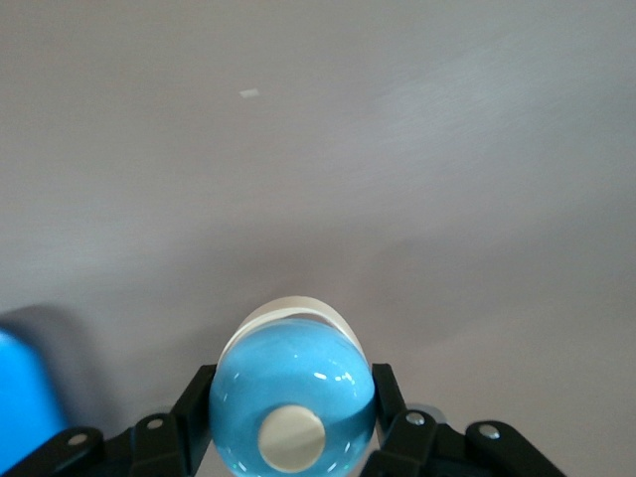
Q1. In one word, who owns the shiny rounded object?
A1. Unknown

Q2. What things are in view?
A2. There is a shiny light-blue rounded object with a cream disc and rim, black gripper fingers with screws, and part of a brighter blue object at the left edge.

Q3. What distance is the point seen at (26, 398) from the camera at? Measure in inches.
A3. 9 inches.

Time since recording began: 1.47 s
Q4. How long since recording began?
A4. 1.47 seconds

Q5. Is the point at (118, 343) at a shallower depth than the point at (289, 391)?
A5. No.

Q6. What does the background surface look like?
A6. It is a plain, smooth greyish surface with soft shadows and a faint sheen.

